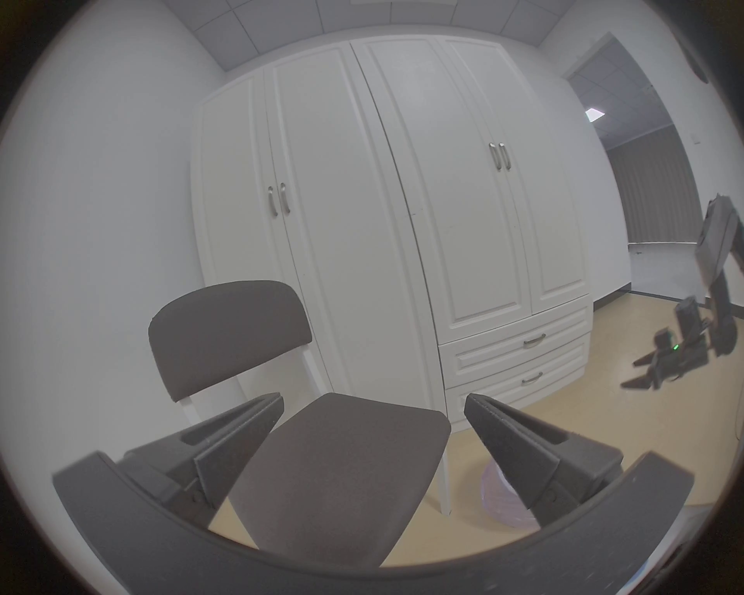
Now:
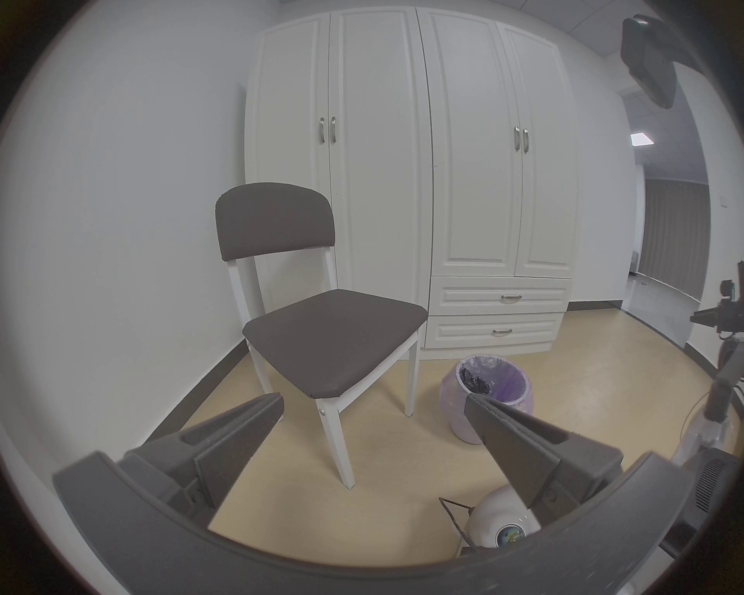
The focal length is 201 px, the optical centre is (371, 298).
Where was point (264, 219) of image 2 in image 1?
[211, 339]
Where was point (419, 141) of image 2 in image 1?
[386, 188]
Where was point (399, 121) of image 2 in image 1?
[359, 171]
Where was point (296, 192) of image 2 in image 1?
[247, 290]
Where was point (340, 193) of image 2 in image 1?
[308, 273]
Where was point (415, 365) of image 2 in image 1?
[445, 473]
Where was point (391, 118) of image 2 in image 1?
[348, 169]
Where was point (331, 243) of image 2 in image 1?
[308, 339]
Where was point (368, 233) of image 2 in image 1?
[351, 314]
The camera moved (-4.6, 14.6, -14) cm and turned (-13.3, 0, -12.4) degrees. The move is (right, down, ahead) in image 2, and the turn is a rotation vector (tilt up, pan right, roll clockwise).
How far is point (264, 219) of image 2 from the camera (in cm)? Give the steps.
Match in image 1: (211, 339)
Lens distortion: too large to triangulate
Depth ≈ 49.1 cm
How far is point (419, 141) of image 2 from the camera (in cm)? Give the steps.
Match in image 1: (386, 188)
Lens distortion: too large to triangulate
Depth ≈ 63.7 cm
